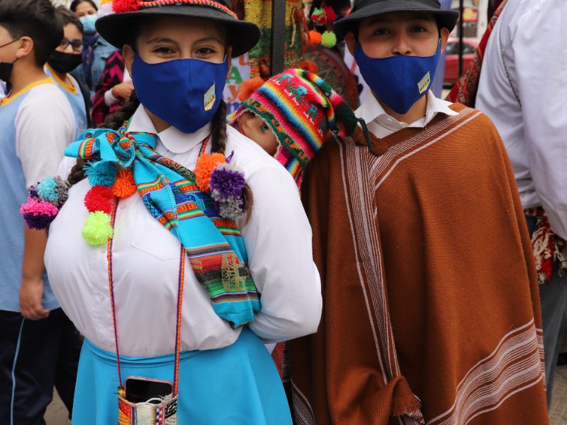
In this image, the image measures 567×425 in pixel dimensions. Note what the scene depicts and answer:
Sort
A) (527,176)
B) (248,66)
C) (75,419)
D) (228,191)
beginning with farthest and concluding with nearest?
(248,66) → (527,176) → (75,419) → (228,191)

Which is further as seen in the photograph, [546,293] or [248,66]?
[248,66]

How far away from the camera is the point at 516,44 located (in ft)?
7.20

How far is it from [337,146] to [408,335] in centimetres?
62

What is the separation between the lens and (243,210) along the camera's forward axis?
1489mm

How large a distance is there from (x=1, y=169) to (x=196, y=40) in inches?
52.3

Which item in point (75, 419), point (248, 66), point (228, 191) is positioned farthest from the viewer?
point (248, 66)

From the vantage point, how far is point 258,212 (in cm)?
150

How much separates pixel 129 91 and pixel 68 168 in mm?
2216

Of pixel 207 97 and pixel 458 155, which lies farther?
pixel 458 155

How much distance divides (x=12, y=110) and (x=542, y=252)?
2.11m

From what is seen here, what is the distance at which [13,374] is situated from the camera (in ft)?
8.37

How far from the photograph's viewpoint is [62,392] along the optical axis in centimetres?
304

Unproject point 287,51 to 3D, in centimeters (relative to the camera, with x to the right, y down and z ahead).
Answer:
(2, -78, 305)

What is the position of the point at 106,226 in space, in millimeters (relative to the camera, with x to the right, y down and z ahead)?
(-412, 33, 1481)

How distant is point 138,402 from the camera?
5.00ft

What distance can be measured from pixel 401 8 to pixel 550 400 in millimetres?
2104

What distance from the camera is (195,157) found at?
161cm

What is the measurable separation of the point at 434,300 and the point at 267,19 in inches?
60.8

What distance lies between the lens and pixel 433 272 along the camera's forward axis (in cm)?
184

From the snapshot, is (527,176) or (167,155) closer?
(167,155)

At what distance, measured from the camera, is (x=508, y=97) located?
233 centimetres

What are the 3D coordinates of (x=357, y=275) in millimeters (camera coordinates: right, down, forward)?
(221, 188, 1880)
